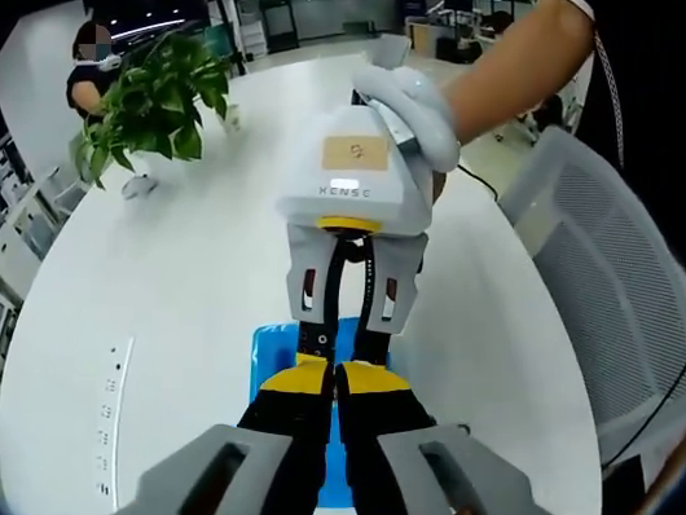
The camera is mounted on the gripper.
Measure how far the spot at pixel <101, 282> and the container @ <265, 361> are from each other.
Just about 41.4 cm.
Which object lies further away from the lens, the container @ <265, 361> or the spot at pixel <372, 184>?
The container @ <265, 361> is the more distant one.
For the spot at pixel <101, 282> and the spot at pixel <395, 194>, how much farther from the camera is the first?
The spot at pixel <101, 282> sits 27.8 cm further back.
